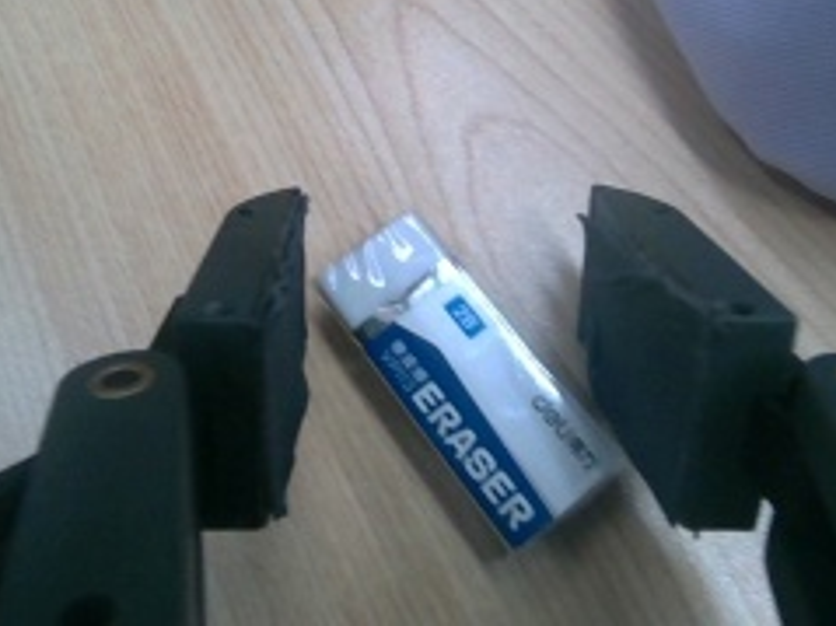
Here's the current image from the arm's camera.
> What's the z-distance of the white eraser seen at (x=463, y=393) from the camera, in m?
Depth: 0.097 metres.
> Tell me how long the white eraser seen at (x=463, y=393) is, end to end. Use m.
0.043 metres or so.
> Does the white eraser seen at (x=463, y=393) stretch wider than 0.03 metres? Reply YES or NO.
NO
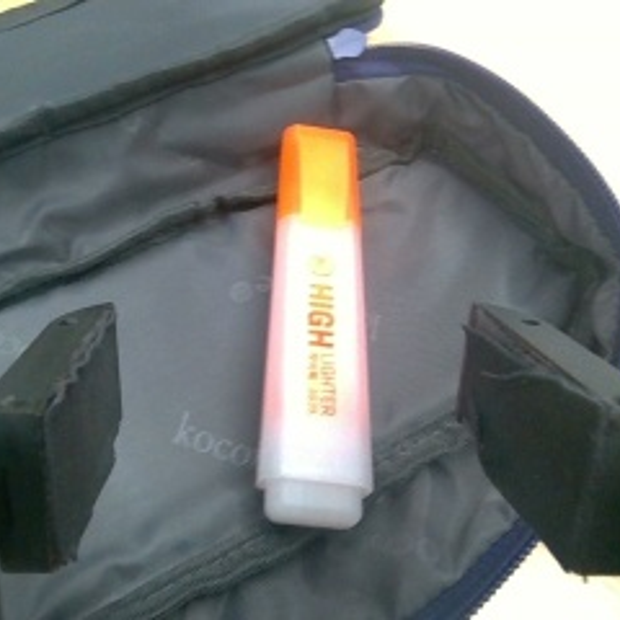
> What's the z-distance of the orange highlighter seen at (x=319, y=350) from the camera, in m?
Depth: 0.137 metres.
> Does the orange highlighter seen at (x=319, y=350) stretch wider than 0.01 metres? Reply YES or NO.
YES
